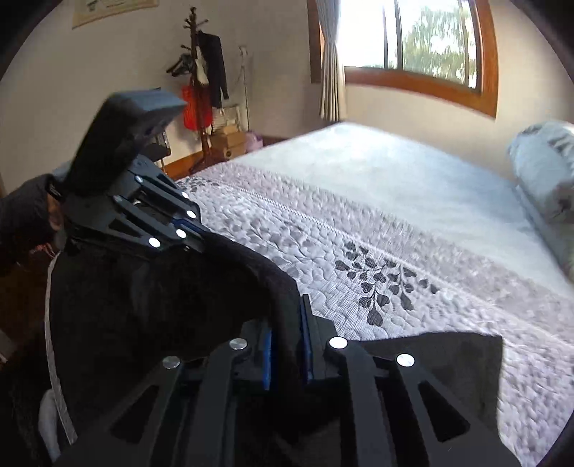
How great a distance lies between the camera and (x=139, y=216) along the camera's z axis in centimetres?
13.9

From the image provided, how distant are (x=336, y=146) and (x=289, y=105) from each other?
1481mm

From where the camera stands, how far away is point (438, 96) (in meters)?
1.075

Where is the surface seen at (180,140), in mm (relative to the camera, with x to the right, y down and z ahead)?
(-1094, -1077, 1916)

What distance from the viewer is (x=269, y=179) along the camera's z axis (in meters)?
0.634

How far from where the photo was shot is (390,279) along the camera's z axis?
0.320m

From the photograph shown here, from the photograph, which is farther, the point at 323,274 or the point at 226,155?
the point at 226,155

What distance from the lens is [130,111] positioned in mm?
78

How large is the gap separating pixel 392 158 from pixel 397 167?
0.333 ft

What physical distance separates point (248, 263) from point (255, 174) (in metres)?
0.563

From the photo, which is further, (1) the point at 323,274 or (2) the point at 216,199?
(2) the point at 216,199

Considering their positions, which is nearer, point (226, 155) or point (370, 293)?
point (370, 293)

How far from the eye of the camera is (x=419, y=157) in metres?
0.825

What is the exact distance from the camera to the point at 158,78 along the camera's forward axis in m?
1.341

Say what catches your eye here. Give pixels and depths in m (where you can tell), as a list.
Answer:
- pants (172, 305)
- quilt (413, 287): 0.304 m
- window (423, 39)
- coat rack (193, 37)

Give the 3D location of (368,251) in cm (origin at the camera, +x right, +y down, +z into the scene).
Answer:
(14.6, 1.2, 37.4)

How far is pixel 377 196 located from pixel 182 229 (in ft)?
1.699

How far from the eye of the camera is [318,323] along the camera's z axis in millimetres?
94
